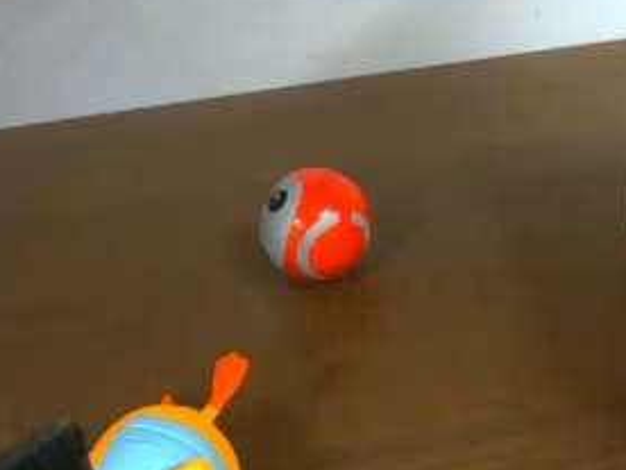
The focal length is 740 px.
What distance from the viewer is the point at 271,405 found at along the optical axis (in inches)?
13.60

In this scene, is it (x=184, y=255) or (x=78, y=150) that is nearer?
(x=184, y=255)

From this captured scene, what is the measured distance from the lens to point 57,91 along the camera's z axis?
647 mm

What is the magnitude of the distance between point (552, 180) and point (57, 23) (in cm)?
40.8

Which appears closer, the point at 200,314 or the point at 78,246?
the point at 200,314

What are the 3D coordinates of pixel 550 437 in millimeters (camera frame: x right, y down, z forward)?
(96, 83, 292)

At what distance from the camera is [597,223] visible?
15.61 inches

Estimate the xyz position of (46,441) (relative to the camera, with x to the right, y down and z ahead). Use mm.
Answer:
(-30, 24, 94)

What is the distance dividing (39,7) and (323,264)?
1.189ft

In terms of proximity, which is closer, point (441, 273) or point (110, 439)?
point (110, 439)

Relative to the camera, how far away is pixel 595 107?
0.500 m

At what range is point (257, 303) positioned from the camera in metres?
0.408

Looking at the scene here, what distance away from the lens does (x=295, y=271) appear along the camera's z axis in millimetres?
394

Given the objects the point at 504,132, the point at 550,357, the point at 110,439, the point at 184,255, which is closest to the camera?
the point at 110,439

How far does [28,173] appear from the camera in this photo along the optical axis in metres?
0.598

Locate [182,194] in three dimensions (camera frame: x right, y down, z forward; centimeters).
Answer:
(-8.5, -2.8, 52.3)

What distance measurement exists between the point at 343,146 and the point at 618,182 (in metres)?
0.197

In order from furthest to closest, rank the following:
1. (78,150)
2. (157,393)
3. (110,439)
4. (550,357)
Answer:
1. (78,150)
2. (157,393)
3. (550,357)
4. (110,439)

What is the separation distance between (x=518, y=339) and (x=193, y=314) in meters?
0.174

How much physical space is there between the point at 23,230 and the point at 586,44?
1.483 ft

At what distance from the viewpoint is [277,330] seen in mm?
387

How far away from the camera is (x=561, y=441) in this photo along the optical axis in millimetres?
290

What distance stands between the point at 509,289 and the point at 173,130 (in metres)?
0.336
